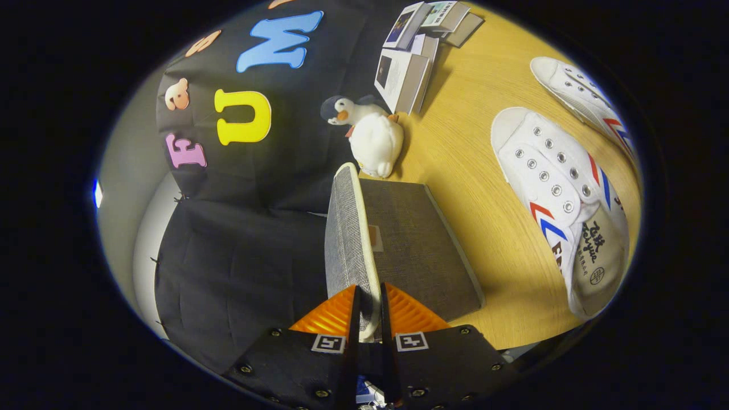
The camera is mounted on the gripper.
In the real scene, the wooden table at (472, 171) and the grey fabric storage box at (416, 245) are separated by 151 mm, point to point.
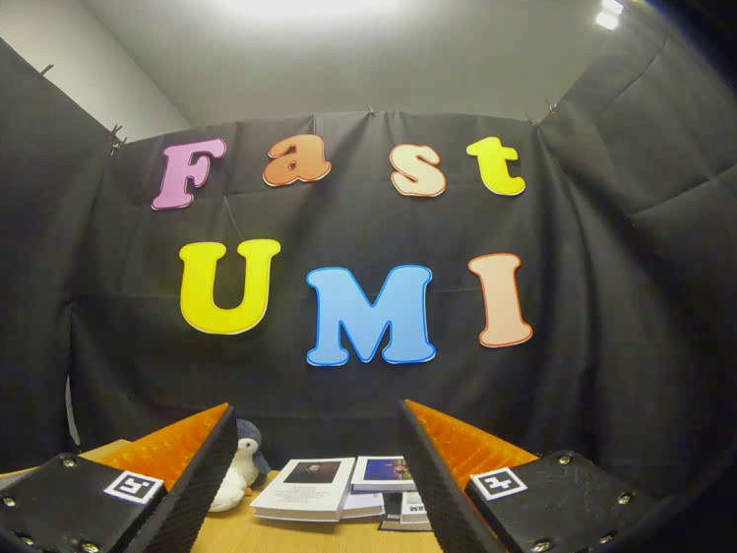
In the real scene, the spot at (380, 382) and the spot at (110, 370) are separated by 914 mm, point to point.
